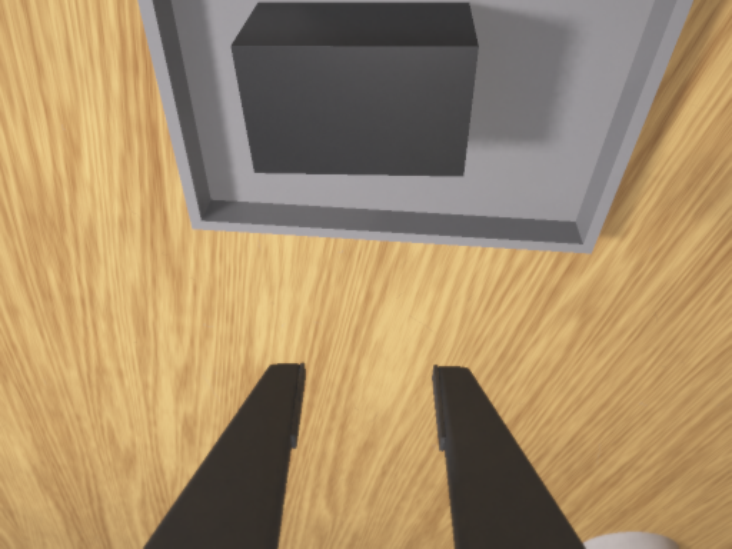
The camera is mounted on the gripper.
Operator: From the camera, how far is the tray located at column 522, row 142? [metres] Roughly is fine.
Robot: 0.23 m
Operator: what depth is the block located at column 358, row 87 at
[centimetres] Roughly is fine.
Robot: 18 cm
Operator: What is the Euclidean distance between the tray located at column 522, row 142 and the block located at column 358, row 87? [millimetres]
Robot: 87 mm
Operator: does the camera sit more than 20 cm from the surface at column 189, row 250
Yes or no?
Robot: yes
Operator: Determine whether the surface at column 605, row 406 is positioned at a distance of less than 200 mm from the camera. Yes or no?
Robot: no
